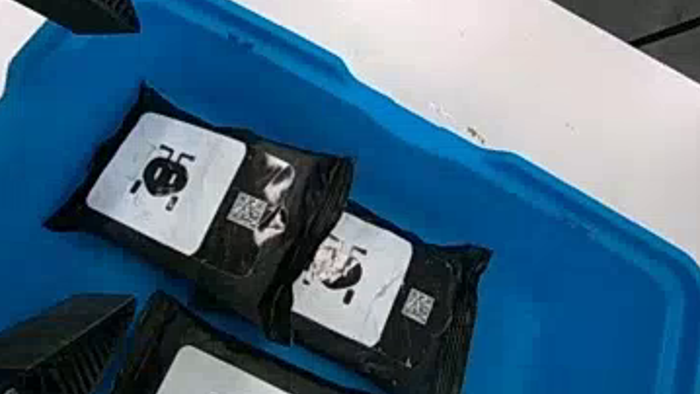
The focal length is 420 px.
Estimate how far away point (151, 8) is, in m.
0.198
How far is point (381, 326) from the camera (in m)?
0.209
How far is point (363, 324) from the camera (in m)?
0.208
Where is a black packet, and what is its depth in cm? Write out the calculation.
Pixel: (219, 199)
Endpoints: (102, 145), (313, 251)
Apparent size = √((313 - 102)² + (251 - 145)²) = 236 px
Actual size ≈ 12.1 cm
Depth = focal length × actual size / apparent size = 420 × 12.1 / 236 = 21.5 cm
